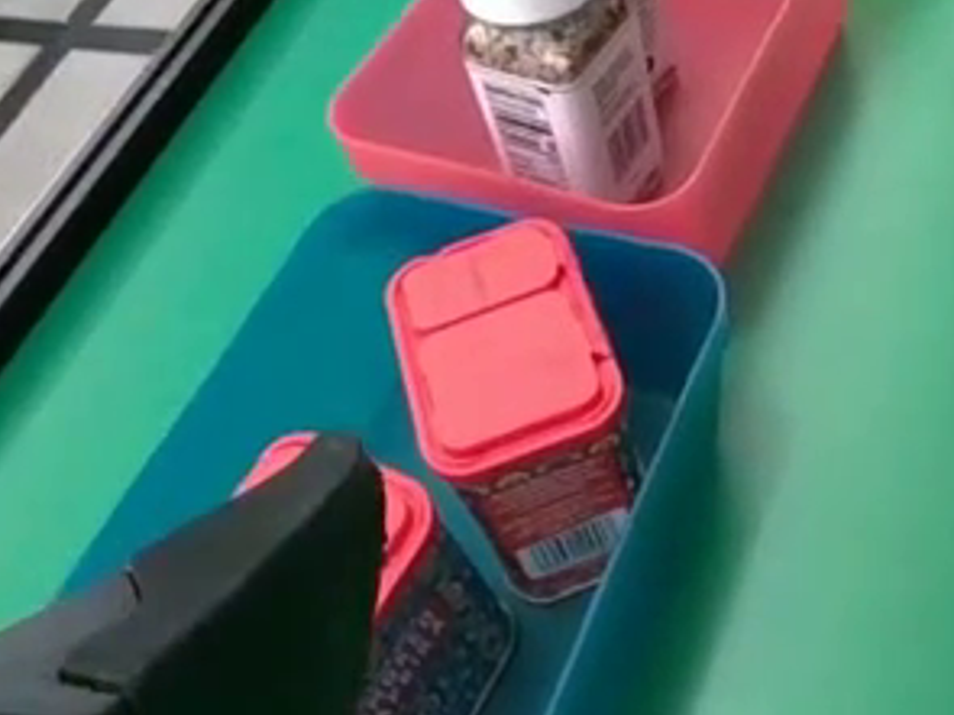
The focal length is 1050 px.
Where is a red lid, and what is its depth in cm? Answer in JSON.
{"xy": [512, 380], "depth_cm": 25.2}
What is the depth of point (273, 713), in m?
0.08
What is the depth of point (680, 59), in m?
0.43
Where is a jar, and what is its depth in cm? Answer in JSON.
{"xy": [551, 46], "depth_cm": 30.9}
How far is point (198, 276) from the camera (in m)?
0.42
